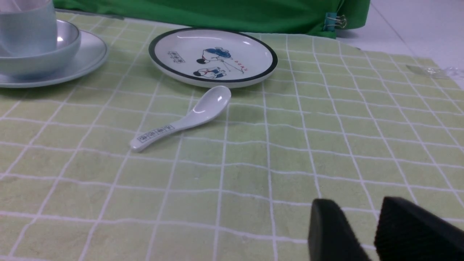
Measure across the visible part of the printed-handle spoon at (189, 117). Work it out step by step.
True size: about 12.5 cm
Edge pixels: (137, 151), (230, 92)
Size in pixels = sqrt((230 - 137)^2 + (151 - 92)^2) = 110 px
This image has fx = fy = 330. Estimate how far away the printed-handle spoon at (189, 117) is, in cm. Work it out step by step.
Depth = focal length * true size / size in pixels = 330 * 12.5 / 110 = 37.5 cm
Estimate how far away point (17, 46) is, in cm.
37.8
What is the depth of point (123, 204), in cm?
28.1
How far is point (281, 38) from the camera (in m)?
0.623
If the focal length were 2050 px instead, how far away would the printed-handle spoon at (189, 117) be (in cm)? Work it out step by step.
Depth = focal length * true size / size in pixels = 2050 * 12.5 / 110 = 233.0 cm
